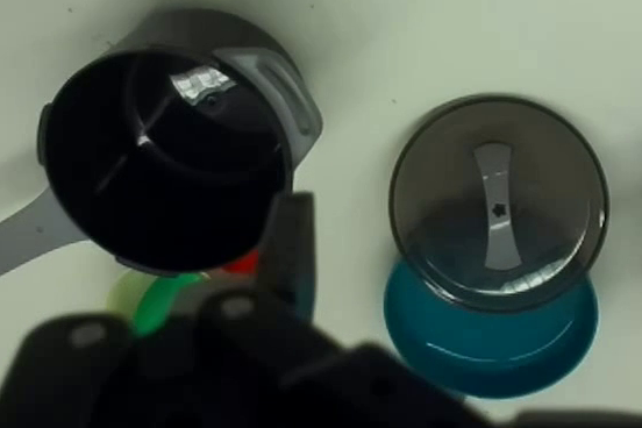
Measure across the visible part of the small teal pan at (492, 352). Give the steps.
Physical span ≈ 11.2 cm
Opposite edges: (385, 324), (591, 343)
Apparent span = √((591 − 385)² + (343 − 324)²) = 207 px
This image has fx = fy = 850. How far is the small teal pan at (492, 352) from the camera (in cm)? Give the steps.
Depth = focal length × physical span ÷ apparent span = 850 × 11.2 ÷ 207 = 46.0 cm
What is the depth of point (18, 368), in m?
0.10
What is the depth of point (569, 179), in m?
0.44
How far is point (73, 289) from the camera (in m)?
0.52
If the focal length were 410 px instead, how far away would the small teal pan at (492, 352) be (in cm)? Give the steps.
Depth = focal length × physical span ÷ apparent span = 410 × 11.2 ÷ 207 = 22.2 cm
